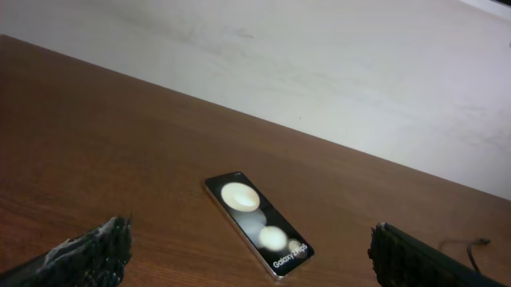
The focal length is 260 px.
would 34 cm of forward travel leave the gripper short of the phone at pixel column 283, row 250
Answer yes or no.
No
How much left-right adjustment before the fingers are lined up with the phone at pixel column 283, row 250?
Right: 33 mm
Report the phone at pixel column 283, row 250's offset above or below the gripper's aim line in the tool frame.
Down: 177 mm
